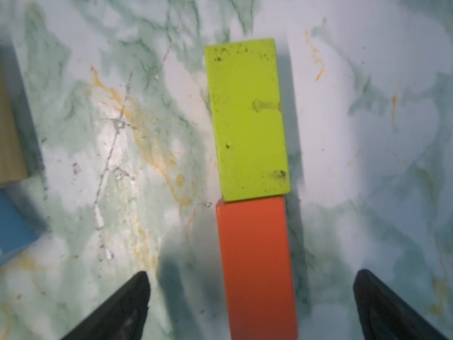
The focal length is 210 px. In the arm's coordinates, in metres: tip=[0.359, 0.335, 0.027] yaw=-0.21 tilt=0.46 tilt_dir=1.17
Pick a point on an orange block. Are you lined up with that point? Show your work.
Orange block: at (256, 271)
Going straight down, the gripper lands at: (248, 282)
Offset right in the image ≈ 0.002 m
Offset up in the image ≈ 0.008 m
Image right, in the arm's axes = (cos(yaw), sin(yaw)) = (cos(-0.21), sin(-0.21)) = (0.978, -0.208)
Image up, in the arm's axes = (-sin(yaw), cos(yaw)) = (0.208, 0.978)
Move = offset right × image right + offset up × image up = 0.002 × (0.978, -0.208) + 0.008 × (0.208, 0.978) = (0.004, 0.007) m
Target = tip + move = (0.359, 0.335) + (0.004, 0.007) = (0.363, 0.342) m
Distance to move = √(0.004² + 0.007²) = 0.008 m
Lined up (within 0.02 m)? 0.008 < 0.02, so yes
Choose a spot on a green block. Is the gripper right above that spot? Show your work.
Green block: at (248, 118)
Going straight down, the gripper lands at: (248, 282)
Offset right in the image ≈ -0.001 m
Offset up in the image ≈ 0.067 m
Image right, in the arm's axes = (cos(yaw), sin(yaw)) = (cos(-0.21), sin(-0.21)) = (0.978, -0.208)
Image up, in the arm's axes = (-sin(yaw), cos(yaw)) = (0.208, 0.978)
Move = offset right × image right + offset up × image up = -0.001 × (0.978, -0.208) + 0.067 × (0.208, 0.978) = (0.013, 0.066) m
Target = tip + move = (0.359, 0.335) + (0.013, 0.066) = (0.372, 0.401) m
Distance to move = √(0.013² + 0.066²) = 0.067 m
Lined up (within 0.02 m)? 0.067 ≥ 0.02, so no
